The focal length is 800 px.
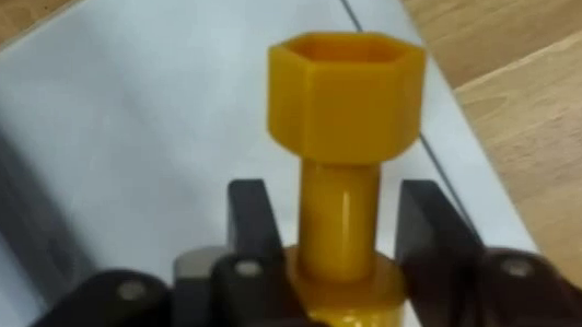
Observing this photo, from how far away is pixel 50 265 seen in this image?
18.1cm

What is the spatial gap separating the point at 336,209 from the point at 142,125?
66mm

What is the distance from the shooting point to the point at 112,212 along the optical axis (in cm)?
20.8

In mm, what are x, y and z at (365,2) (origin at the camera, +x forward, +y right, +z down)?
(184, 17, -37)

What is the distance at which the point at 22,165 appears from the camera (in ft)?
0.667

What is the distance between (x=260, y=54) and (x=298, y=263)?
0.177ft

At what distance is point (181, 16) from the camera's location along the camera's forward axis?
18.9 centimetres

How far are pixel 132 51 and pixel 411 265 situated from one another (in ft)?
0.272

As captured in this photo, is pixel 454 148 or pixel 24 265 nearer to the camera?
pixel 24 265

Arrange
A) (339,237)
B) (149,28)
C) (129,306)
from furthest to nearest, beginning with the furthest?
1. (149,28)
2. (339,237)
3. (129,306)

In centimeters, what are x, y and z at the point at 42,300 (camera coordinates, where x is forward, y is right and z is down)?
(17.4, -5.5, 3.0)

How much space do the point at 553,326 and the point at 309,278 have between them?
0.060 meters

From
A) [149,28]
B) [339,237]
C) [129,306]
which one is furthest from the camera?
[149,28]

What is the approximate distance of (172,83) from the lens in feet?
0.639

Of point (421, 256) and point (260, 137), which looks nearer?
point (421, 256)

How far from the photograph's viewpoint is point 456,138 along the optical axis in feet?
0.648

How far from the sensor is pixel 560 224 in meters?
0.335

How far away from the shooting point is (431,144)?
19.8 centimetres

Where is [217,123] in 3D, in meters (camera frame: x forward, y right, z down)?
(0.198, -0.019, -0.010)

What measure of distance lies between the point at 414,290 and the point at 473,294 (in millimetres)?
28

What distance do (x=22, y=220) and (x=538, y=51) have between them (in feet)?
0.683

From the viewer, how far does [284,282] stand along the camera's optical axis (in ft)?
0.412

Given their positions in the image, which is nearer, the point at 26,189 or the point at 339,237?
the point at 339,237
